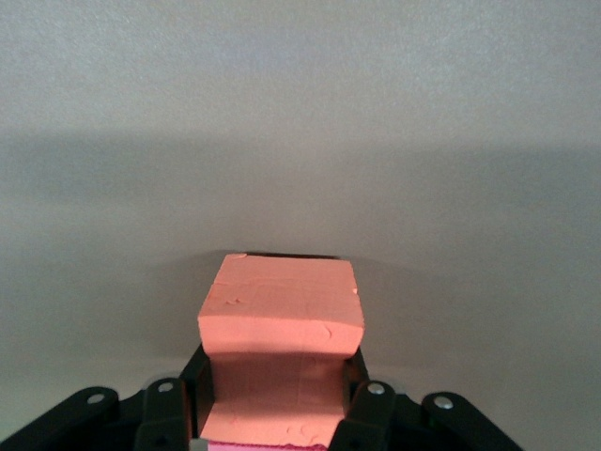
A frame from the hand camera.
Q: So how far away from us is pixel (79, 89) in this picture?
a: 81mm
b: 168mm
A: b
Q: Let me check the distance from pixel (227, 178) to the orange block near (282, 315).
a: 82mm
b: 46mm
c: 14mm
d: 26mm
A: a
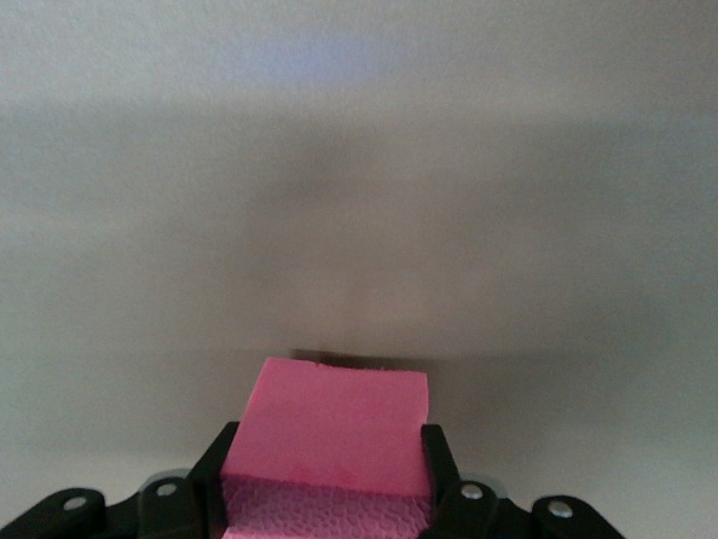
Q: So how far away from us is the bright pink cube near (329, 452) in this picture?
a: 129mm
b: 74mm
A: a
Q: Let me check the distance from the bright pink cube near (329, 452) to pixel (150, 467).
a: 38mm
b: 125mm
c: 69mm
d: 21mm
A: b
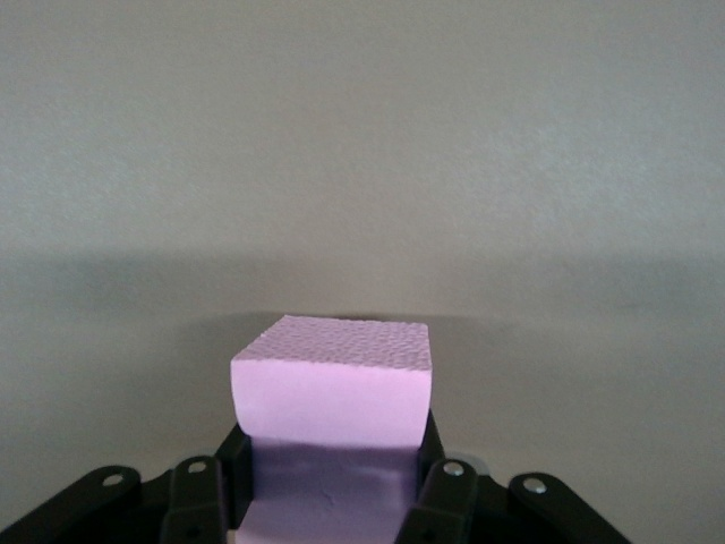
Q: So how far away from us is pixel (48, 337) in this picture?
a: 347mm
b: 223mm
A: b
Q: Let me check the distance from the pink cube near (333, 383) to pixel (184, 467).
a: 45mm
b: 15mm
c: 21mm
d: 31mm
A: a
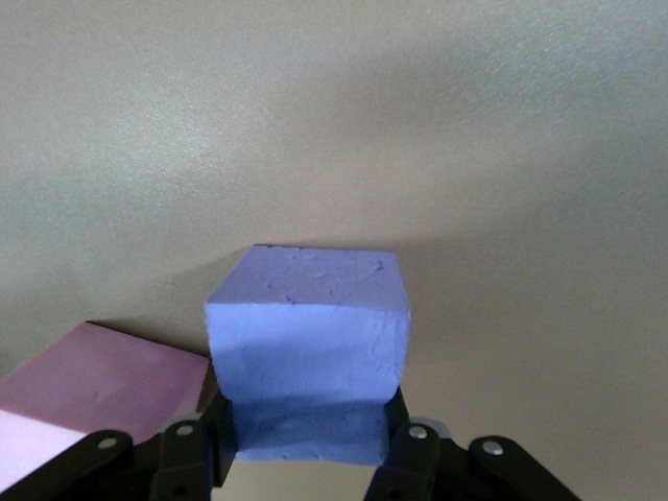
Q: So how far away from us is the purple block near (308, 333) in this picture?
a: 122mm
b: 73mm
A: a
Q: Let me check the distance from the purple block near (308, 333) to the pink block near (100, 381).
a: 154mm
b: 98mm
A: b
